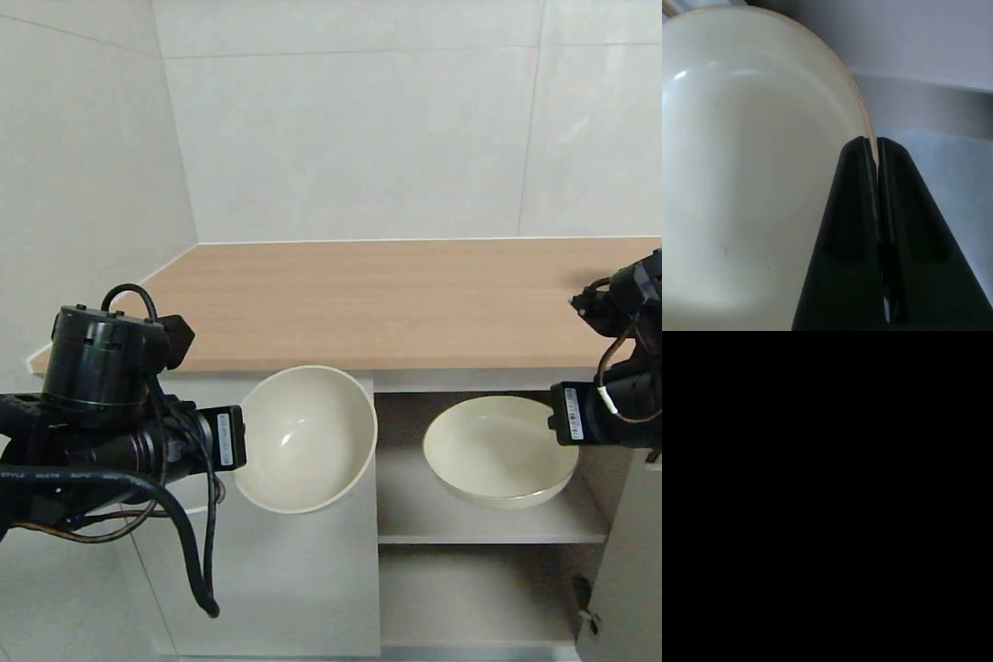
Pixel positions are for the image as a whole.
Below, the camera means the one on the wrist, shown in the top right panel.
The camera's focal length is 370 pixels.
depth diff point [963, 197] - point [878, 27]:
13 in.
range to point [948, 95]:
29 in.
depth at point [990, 243]:
32 in.
distance point [948, 95] to point [878, 27]:
12 in.
measured distance point [970, 184] to point [942, 141]:
5 in.
Euclidean distance point [979, 230] to point [963, 197]:
3 in.
point [942, 141] depth:
34 in.
